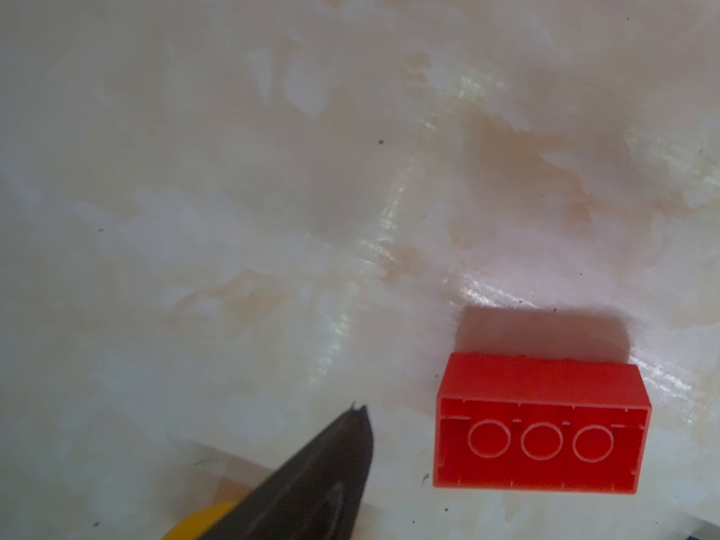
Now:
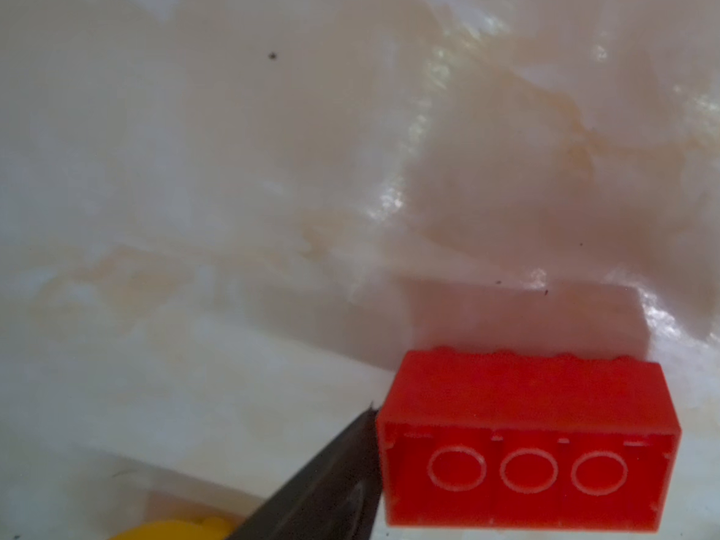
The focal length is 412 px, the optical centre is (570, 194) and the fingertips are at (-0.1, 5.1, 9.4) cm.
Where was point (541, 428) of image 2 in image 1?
[553, 404]
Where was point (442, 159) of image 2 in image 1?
[487, 214]
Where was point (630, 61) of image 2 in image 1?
[617, 151]
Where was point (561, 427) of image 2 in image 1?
[567, 404]
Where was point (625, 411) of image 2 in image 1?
[612, 395]
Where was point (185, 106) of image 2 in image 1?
[314, 174]
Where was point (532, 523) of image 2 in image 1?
[542, 485]
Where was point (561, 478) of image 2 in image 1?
[565, 447]
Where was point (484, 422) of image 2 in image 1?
[513, 399]
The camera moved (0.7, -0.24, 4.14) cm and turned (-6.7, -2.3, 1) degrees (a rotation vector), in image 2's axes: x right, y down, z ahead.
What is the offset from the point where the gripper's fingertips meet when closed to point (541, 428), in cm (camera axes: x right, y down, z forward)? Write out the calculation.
In image 1: (553, 404)
Lens distortion: small
With the camera's turn undone = (553, 404) rotated by (6.7, 2.3, -1) degrees = (573, 346)
Shift in y = 346 − 428 = -82 px
Pixels from centre = 346 − 194 = 152 px
Depth = (focal length × move down − pixels from centre × move ahead) ÷ shift = (412 × (-0.24) − 152 × 4.14) ÷ (-82) = (-98.88 − 629.28) ÷ (-82) = -728.16 ÷ (-82) = 8.9 cm
Right of the camera ≈ -0.6 cm
Down from the camera ≈ 4.7 cm
From the fingertips = (right, down, depth) − fingertips = (-0.6, 4.7, 8.9) − (-0.1, 5.1, 9.4) = (-0.5, -0.4, -0.5) cm
Between the fingers? yes
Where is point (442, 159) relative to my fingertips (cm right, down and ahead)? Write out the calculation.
In image 1: (487, 214)
Lens distortion: small
With the camera's turn undone = (487, 214) rotated by (6.7, 2.3, -1) degrees = (504, 167)
Shift in x = 504 − 442 = 62 px
Pixels from centre = 504 − 570 = -66 px
Depth = (focal length × move right − pixels from centre × move ahead) ÷ shift = (412 × 0.7 − (-66) × 4.14) ÷ 62 = (288.4 − (-273.24)) ÷ 62 = 561.64 ÷ 62 = 9.1 cm
Right of the camera = (x − centre x) × depth ÷ focal length = (442 − 570) × 9.1 ÷ 412 = -2.8 cm
Down from the camera = (y − centre y) × depth ÷ focal length = (159 − 194) × 9.1 ÷ 412 = -0.8 cm
From the fingertips = (right, down, depth) − fingertips = (-2.8, -0.8, 9.1) − (-0.1, 5.1, 9.4) = (-2.7, -5.9, -0.3) cm
Between the fingers? no
